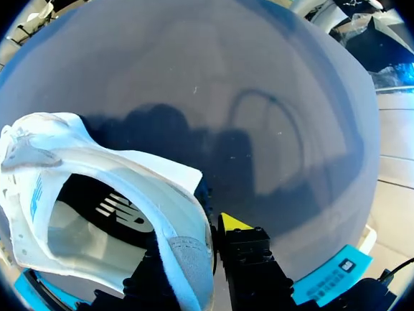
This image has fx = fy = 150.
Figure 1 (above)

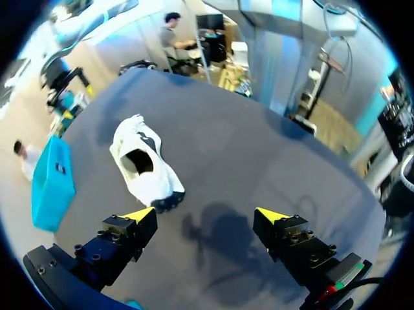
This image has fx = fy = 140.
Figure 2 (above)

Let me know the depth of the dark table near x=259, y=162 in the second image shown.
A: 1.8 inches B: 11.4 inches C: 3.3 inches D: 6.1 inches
B
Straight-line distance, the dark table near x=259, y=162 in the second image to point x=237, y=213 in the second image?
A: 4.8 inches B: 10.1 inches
A
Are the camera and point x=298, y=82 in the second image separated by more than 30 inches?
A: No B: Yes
A
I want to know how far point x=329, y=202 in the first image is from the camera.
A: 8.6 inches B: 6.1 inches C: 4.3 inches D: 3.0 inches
A
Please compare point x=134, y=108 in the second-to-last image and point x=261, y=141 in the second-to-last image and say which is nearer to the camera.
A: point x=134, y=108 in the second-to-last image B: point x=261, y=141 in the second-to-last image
A
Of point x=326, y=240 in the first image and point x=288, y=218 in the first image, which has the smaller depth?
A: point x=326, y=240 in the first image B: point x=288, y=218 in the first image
B
